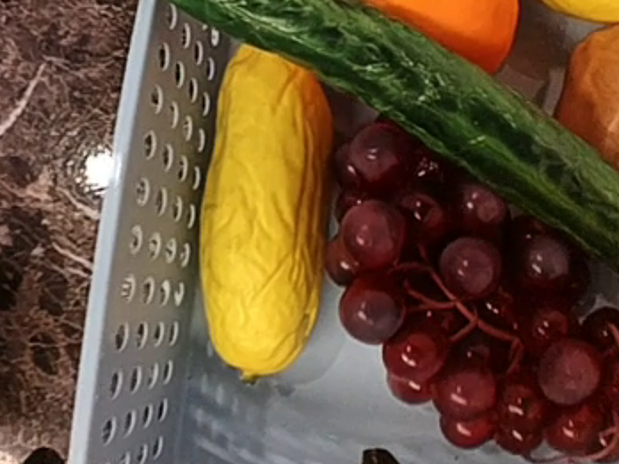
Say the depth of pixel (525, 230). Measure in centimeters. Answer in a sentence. Pixel (525, 230) sits 19.7 cm from the camera.
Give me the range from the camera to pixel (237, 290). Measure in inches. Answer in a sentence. The depth of pixel (237, 290) is 7.7 in.
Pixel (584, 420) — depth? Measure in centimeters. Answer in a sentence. Pixel (584, 420) lies at roughly 17.6 cm from the camera.
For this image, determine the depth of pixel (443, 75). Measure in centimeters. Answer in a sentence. The depth of pixel (443, 75) is 16.4 cm.
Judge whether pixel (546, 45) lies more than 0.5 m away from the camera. No.
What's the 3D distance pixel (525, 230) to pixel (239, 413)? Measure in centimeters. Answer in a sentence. Measured in 3D, the distance from pixel (525, 230) to pixel (239, 413) is 12.7 cm.
